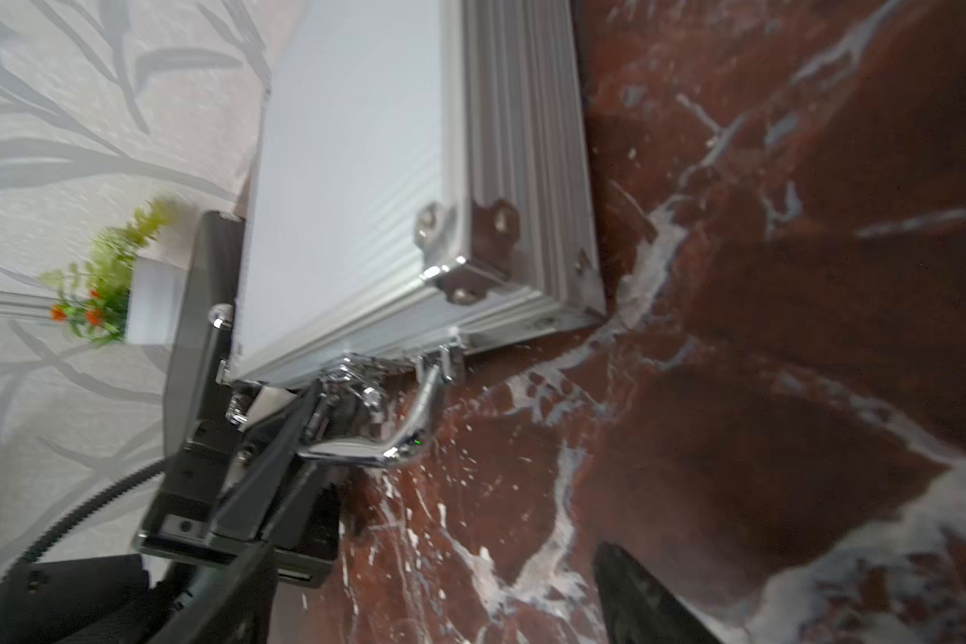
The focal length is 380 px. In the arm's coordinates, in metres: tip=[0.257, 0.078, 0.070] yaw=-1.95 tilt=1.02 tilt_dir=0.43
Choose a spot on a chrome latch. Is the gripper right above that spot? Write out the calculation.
Chrome latch: pixel (350, 376)
Where the gripper would land: (574, 515)
Error right in the picture ≈ -0.075 m
Error up in the picture ≈ 0.048 m
Picture right, in the arm's axes = (cos(yaw), sin(yaw)) = (cos(-1.95), sin(-1.95)) = (-0.370, -0.929)
Picture up, in the arm's axes = (-sin(yaw), cos(yaw)) = (0.929, -0.370)
Move = error right * picture right + error up * picture up = -0.075 * (-0.370, -0.929) + 0.048 * (0.929, -0.370) = (0.072, 0.052) m
Target = tip + move = (0.257, 0.078) + (0.072, 0.052) = (0.329, 0.130) m
Length of the move = sqrt(0.072^2 + 0.052^2) = 0.089 m
Lined up (within 0.02 m)? 0.089 >= 0.02, so no
